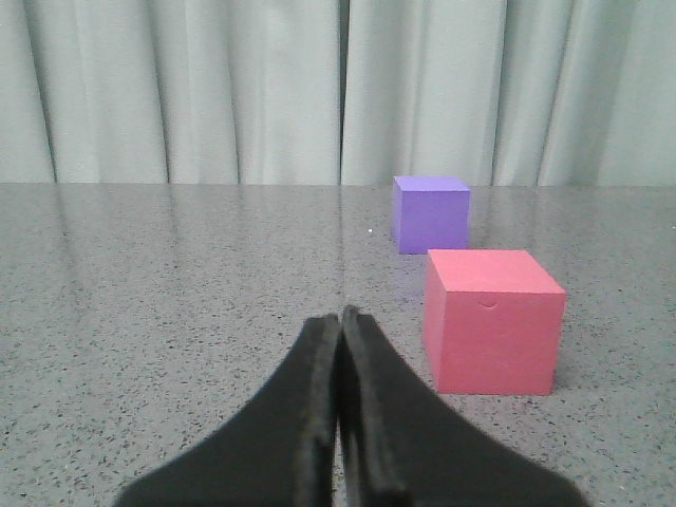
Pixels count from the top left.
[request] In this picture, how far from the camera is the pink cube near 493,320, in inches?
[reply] ~10.3 inches
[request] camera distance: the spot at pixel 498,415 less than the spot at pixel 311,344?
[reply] no
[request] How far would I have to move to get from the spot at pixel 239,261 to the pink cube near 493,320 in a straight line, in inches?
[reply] ~9.9 inches
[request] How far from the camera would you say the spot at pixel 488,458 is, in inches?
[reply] ~2.6 inches
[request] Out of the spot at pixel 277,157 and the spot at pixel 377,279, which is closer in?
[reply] the spot at pixel 377,279
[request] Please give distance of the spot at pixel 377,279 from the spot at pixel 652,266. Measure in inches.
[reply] ~9.3 inches
